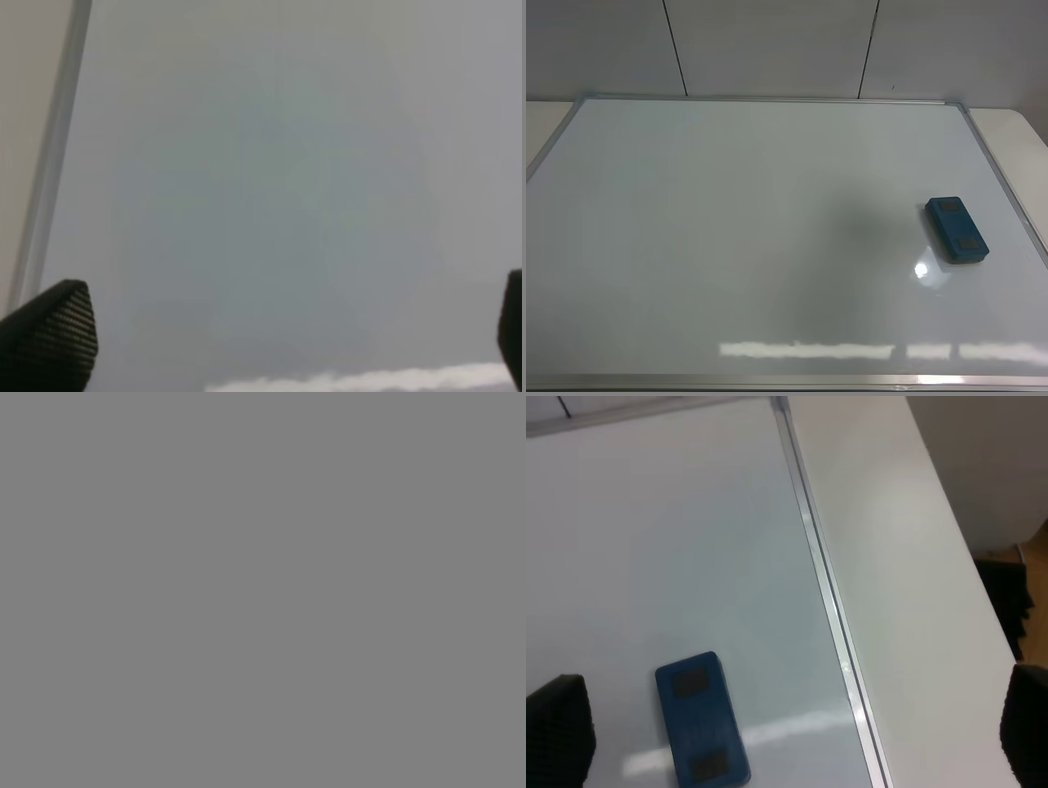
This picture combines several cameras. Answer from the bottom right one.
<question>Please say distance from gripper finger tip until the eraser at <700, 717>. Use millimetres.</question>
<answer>Roughly 305 mm.</answer>
